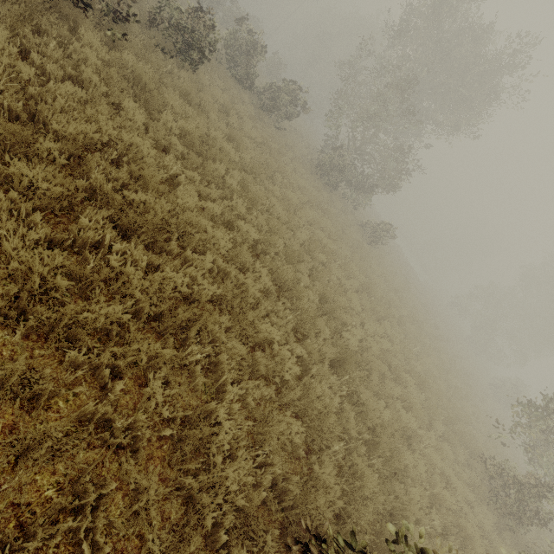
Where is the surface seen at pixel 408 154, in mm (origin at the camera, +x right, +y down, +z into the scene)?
(8995, -8402, 19000)

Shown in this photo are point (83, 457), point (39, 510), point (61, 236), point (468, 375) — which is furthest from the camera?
point (468, 375)

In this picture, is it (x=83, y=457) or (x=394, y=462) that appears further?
(x=394, y=462)

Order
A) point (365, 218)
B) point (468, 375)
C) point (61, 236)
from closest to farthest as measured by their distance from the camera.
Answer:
1. point (61, 236)
2. point (468, 375)
3. point (365, 218)

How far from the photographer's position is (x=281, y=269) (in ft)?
24.3

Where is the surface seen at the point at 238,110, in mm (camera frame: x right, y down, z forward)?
(-1784, -7717, 12828)

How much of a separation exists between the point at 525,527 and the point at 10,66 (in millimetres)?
17580

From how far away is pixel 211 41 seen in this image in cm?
1027

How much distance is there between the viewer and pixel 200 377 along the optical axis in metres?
4.09

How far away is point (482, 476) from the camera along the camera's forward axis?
9.87m

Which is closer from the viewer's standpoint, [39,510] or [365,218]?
[39,510]

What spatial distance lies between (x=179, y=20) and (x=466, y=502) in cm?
1834

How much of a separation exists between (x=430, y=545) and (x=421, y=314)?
52.9ft

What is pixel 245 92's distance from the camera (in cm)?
1691

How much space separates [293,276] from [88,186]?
475 centimetres

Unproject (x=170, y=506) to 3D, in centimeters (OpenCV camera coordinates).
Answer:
(-114, 245, 295)

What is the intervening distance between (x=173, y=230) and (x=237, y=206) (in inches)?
95.6

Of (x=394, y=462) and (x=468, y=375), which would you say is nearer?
(x=394, y=462)

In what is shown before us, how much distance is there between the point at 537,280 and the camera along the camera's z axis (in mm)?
32969

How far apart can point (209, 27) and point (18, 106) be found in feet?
27.0

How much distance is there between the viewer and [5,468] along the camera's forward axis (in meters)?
2.26

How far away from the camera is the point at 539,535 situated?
36.8 ft

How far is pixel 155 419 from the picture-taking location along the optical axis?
309 centimetres
